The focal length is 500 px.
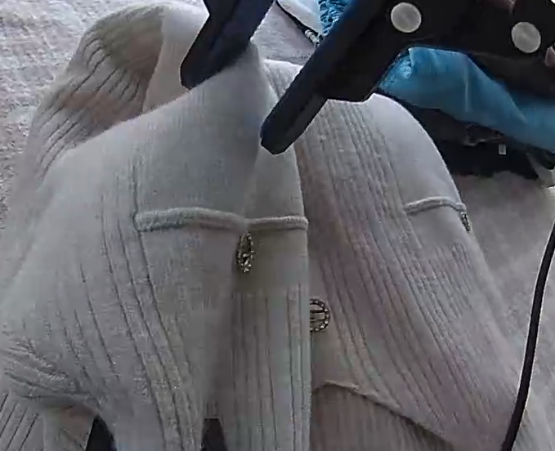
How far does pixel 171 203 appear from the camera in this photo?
118 mm

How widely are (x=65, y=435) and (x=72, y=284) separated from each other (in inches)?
1.39

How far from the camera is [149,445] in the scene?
3.72 inches

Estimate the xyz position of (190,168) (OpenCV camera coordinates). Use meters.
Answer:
(-0.021, -0.014, 0.124)

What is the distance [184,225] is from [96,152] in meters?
0.04

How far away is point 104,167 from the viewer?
0.12 meters

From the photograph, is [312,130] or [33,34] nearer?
[312,130]

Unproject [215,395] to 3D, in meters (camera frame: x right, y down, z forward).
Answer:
(-0.014, 0.040, 0.114)

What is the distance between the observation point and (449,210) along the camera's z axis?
0.21 m

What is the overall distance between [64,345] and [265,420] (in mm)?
54

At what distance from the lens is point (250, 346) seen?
127 millimetres

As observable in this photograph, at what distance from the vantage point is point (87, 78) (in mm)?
165

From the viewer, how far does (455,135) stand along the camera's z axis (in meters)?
0.34

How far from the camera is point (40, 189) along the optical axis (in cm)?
14.1

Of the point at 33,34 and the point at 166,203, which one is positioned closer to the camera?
the point at 166,203

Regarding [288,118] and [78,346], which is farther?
[288,118]

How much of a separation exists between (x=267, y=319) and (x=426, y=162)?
12.2cm
